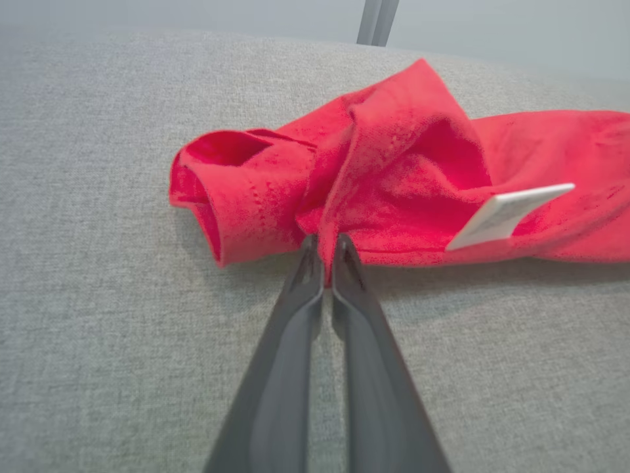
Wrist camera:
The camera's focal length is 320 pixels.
In camera coordinates, point <415, 329> has a depth of 5.2 inches.
In this image, the depth of point <130, 346> is roughly 4.5 inches.
Straight-line distance, point <21, 247> to point <274, 265>: 4.1 inches.
